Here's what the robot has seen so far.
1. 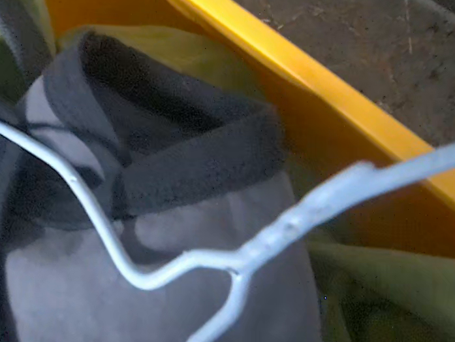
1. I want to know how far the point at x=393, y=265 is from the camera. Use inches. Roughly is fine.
5
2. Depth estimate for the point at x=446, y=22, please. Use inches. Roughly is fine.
8
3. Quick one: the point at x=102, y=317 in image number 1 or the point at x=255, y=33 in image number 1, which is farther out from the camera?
point at x=255, y=33 in image number 1
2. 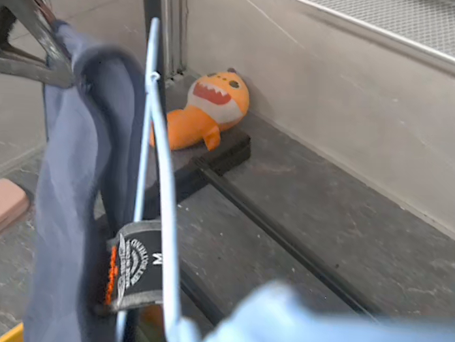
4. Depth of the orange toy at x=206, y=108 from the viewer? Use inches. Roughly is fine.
32
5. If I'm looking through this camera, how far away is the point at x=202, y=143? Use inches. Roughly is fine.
33
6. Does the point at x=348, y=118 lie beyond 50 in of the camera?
no
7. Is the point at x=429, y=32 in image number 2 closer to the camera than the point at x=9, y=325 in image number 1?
no
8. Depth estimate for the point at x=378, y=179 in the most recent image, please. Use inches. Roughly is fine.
32
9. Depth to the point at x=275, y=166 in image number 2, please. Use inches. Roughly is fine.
32
